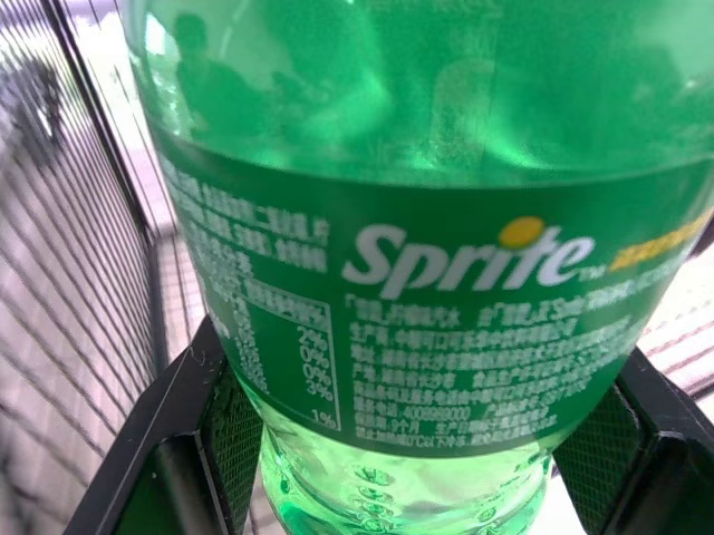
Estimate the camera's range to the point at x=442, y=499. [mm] 67 mm
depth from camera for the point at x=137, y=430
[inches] 2.4 in
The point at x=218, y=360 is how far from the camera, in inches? 2.7 in
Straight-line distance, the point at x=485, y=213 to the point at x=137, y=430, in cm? 5.4 cm
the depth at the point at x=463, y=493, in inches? 2.6 in
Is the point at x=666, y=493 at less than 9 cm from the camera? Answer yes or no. yes
